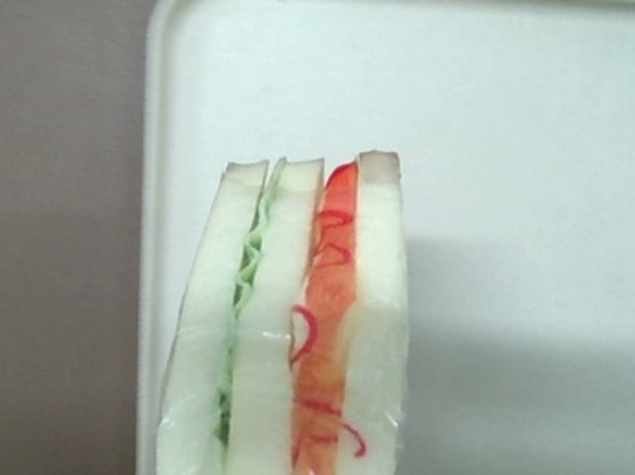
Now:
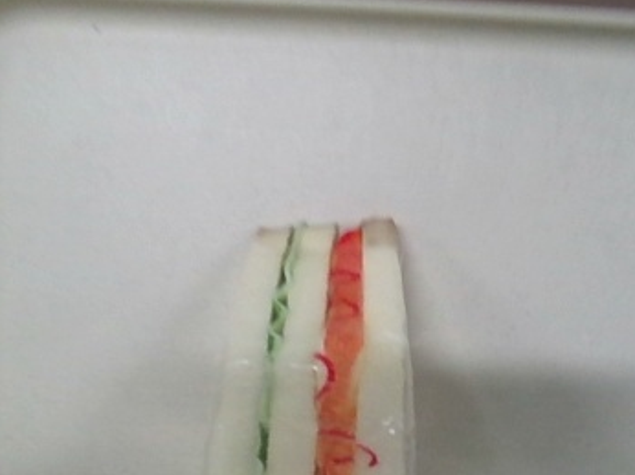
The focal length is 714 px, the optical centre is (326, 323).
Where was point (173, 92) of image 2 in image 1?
[341, 51]
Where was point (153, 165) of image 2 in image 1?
[324, 107]
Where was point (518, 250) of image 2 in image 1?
[595, 174]
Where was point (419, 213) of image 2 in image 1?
[523, 145]
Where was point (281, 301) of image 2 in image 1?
moved
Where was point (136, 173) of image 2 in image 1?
[311, 112]
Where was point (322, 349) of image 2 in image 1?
moved
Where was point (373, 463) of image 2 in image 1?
moved
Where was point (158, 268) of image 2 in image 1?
hidden
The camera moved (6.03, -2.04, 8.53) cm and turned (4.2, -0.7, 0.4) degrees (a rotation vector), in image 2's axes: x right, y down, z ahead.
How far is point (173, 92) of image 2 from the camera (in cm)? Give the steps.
Same point in image 1: (341, 51)
Lens distortion: small
Without the rotation = (341, 51) rotated by (-4.2, 0.7, -0.4) degrees = (348, 109)
Disparity in x = 348 − 173 = 175 px
Pixels from centre = 348 − 326 = 22 px
Depth = (focal length × move right − pixels from centre × move ahead) / disparity = (714 × 6.03 − 22 × 8.53) / 175 = (4305.42 − 187.66) / 175 = 4117.76 / 175 = 23.5 cm
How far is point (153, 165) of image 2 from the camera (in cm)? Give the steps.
Same point in image 1: (324, 107)
Lens distortion: small
Without the rotation = (324, 107) rotated by (-4.2, 0.7, -0.4) degrees = (331, 163)
Disparity in x = 331 − 153 = 178 px
Pixels from centre = 331 − 326 = 5 px
Depth = (focal length × move right − pixels from centre × move ahead) / disparity = (714 × 6.03 − 5 × 8.53) / 178 = (4305.42 − 42.65) / 178 = 4262.77 / 178 = 23.9 cm
